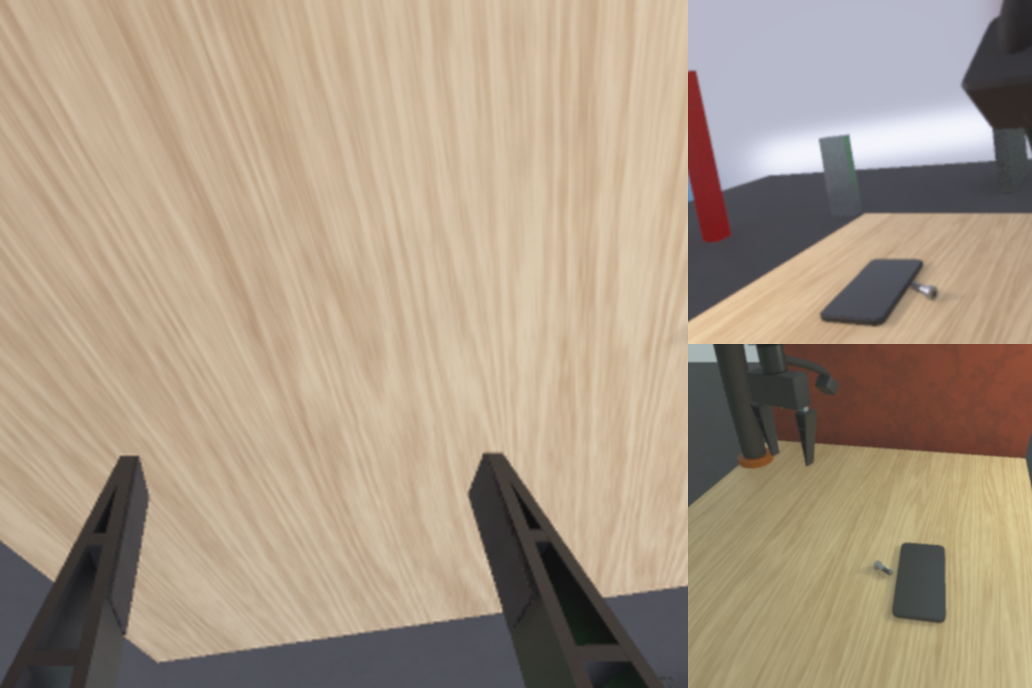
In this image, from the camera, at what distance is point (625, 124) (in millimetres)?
229

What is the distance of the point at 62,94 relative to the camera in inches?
7.57

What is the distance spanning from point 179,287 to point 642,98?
0.617 ft

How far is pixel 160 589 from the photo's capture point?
0.442m

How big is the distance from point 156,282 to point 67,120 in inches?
2.92

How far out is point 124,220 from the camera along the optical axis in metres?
0.227

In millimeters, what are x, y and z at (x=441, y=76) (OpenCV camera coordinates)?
(32, -91, 208)

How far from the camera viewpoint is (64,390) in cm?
28.7

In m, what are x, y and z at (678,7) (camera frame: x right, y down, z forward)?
(0.104, -0.107, 0.204)

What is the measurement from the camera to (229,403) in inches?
12.07

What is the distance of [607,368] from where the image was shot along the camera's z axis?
0.319 meters

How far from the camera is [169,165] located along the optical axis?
214mm

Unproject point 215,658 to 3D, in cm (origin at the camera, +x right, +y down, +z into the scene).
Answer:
(-51.8, 125.3, 227.4)

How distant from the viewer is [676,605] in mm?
2222
